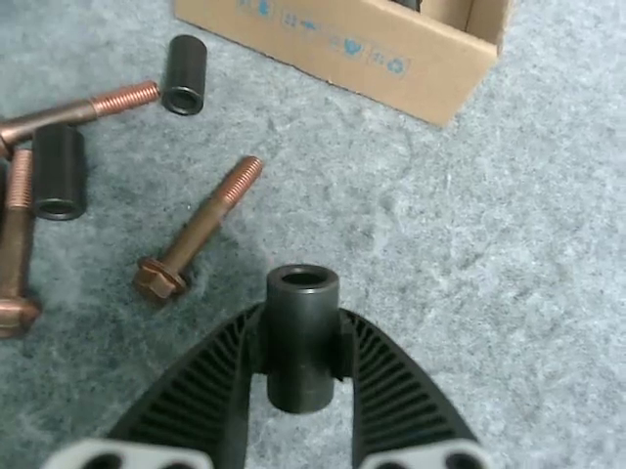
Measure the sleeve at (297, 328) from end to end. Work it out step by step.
Physical span ≈ 4.1 cm
Edge pixels: (296, 264), (299, 413)
Span in the image = √((299 - 296)² + (413 - 264)²) = 149 px
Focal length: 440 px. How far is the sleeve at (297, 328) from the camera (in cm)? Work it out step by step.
Distance from the camera = focal length · physical span / span in the image = 440 · 4.1 / 149 = 12.1 cm
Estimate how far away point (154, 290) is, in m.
0.155
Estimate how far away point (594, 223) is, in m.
0.227
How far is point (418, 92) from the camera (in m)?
0.216
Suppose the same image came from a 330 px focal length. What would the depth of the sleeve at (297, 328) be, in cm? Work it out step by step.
Distance from the camera = focal length · physical span / span in the image = 330 · 4.1 / 149 = 9.1 cm
